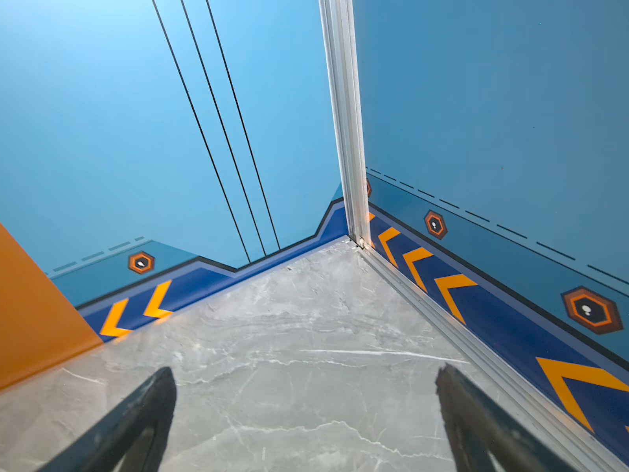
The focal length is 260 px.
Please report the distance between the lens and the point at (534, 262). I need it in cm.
30.5
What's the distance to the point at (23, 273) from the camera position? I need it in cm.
43.1
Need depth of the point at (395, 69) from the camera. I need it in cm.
39.2
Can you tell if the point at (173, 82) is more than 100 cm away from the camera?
no
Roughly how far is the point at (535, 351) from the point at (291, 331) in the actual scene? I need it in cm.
33.6
